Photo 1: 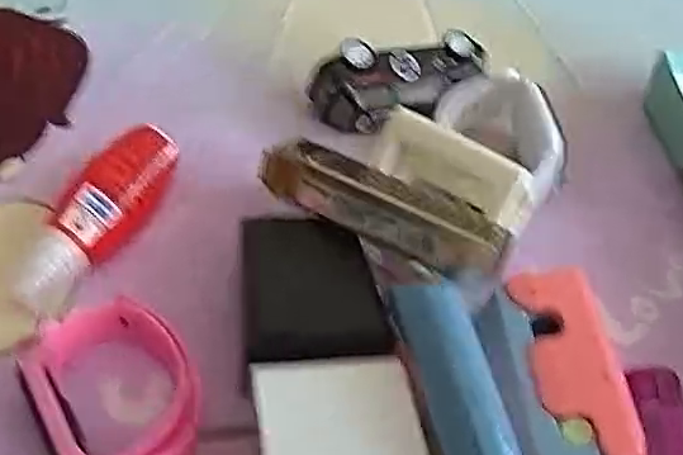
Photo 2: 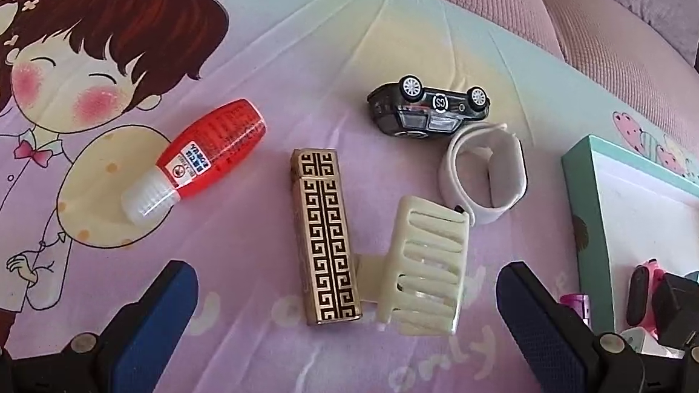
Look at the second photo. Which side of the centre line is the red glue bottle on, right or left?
Left
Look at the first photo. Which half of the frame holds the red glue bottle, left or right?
Left
